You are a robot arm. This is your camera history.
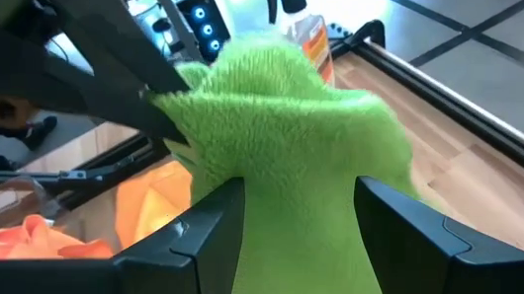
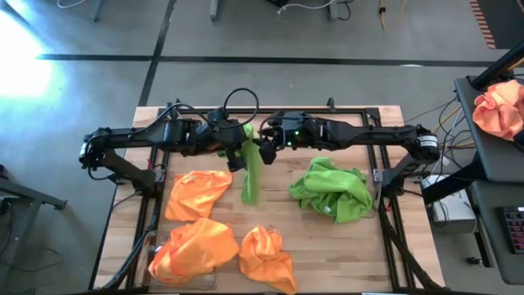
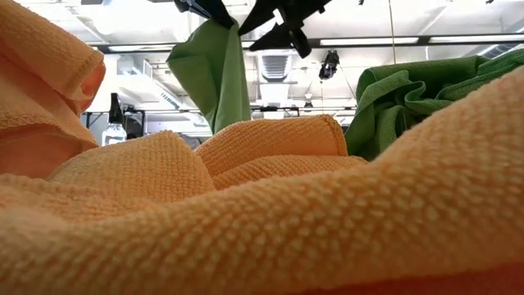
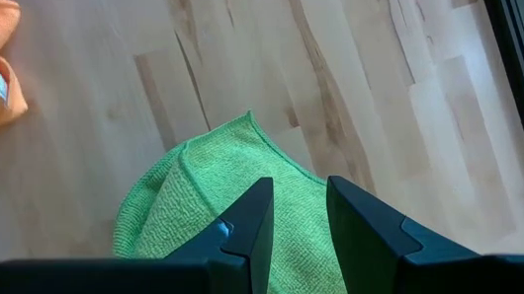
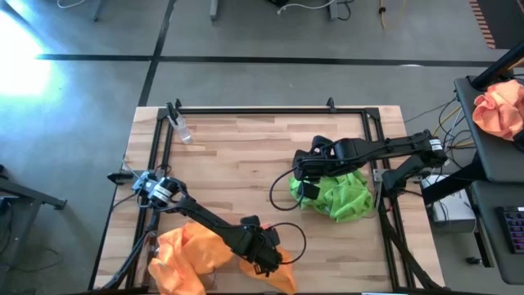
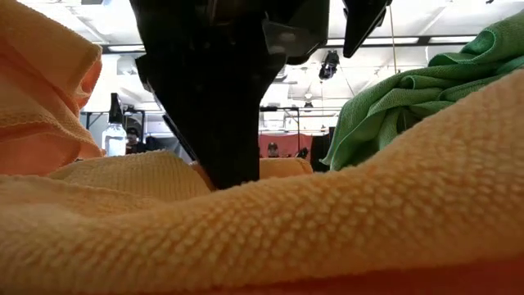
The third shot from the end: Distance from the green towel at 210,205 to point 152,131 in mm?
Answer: 155
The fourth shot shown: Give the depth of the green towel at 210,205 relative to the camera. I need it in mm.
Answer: 175
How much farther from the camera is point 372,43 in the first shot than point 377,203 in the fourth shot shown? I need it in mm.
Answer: 488
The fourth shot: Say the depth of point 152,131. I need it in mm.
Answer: 303
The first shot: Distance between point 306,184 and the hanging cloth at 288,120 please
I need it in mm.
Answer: 25
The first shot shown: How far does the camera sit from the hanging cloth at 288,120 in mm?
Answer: 101
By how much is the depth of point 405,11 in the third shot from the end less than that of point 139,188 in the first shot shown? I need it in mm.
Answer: 160
